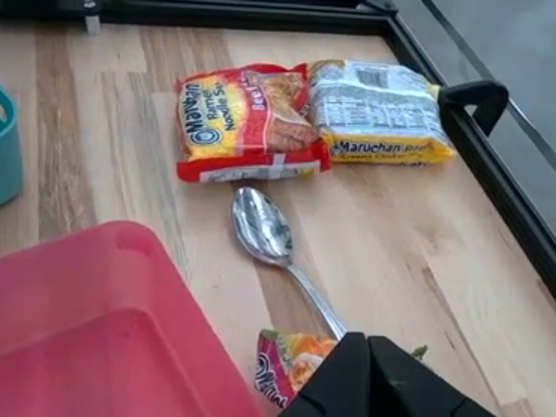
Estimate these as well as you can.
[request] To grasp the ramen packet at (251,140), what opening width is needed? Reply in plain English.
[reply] My estimate is 9.5 cm.
